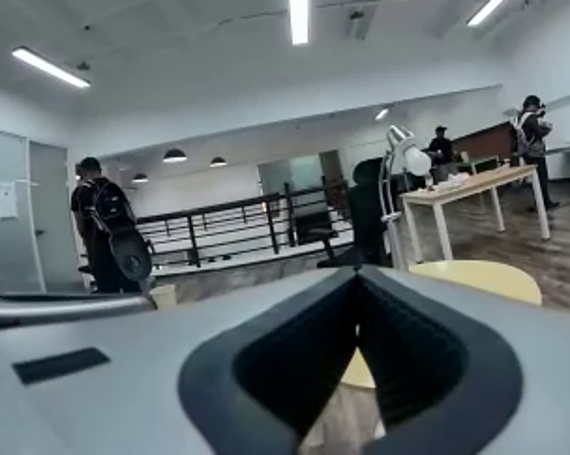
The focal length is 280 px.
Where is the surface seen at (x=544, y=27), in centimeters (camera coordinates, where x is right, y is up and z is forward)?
(395.3, 283.2, 239.0)

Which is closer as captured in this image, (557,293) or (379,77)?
(557,293)

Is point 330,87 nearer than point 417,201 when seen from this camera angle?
No

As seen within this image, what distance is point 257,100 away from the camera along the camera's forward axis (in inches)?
169.79

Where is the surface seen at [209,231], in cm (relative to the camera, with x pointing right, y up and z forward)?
(-136.0, -9.4, 533.6)

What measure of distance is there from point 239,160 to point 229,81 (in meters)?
1.573

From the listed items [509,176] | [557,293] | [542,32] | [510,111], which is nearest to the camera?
[557,293]

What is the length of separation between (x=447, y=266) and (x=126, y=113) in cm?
538.0

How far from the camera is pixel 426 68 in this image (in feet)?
12.827

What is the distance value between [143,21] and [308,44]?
2.648 m

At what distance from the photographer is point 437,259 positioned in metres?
2.751

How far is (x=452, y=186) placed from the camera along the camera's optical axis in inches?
85.82

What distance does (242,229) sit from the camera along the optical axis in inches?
202.18

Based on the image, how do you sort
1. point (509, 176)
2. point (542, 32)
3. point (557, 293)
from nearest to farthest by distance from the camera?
point (557, 293) < point (509, 176) < point (542, 32)

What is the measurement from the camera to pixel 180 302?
11.583 ft

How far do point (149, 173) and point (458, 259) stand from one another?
5556 millimetres

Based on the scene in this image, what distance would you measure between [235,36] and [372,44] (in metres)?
2.378

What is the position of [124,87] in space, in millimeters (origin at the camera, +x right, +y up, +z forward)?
(-2968, 2234, 4481)

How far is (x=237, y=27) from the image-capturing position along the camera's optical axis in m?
3.722

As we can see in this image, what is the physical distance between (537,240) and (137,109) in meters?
5.950

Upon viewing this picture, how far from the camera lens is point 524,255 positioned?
2.032 meters

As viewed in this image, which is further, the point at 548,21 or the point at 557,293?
the point at 548,21

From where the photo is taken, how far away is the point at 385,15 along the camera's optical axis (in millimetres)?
3305
